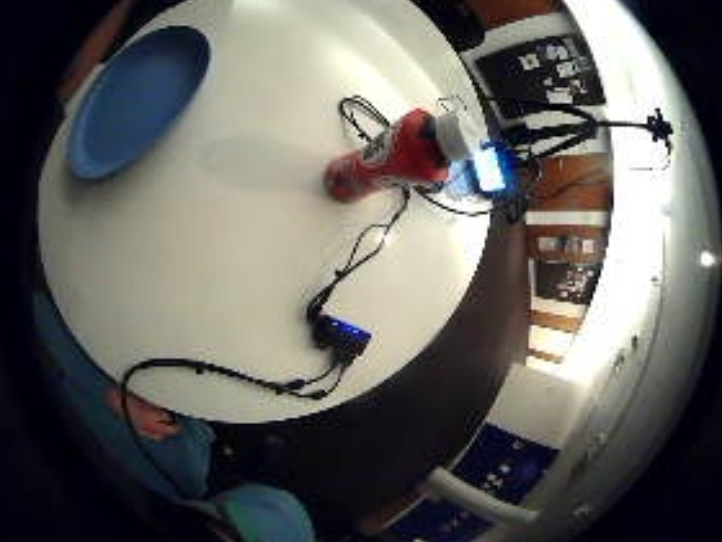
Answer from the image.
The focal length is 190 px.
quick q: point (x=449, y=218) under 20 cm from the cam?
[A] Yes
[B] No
[B] No
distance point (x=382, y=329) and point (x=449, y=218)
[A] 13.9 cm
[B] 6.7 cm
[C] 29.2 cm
[C] 29.2 cm
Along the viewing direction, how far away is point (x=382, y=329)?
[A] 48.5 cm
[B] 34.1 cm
[B] 34.1 cm
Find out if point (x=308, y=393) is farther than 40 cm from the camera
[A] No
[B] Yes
[A] No
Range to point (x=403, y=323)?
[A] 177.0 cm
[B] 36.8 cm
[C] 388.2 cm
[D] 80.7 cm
[B] 36.8 cm
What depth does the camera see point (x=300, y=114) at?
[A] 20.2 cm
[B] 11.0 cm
[A] 20.2 cm
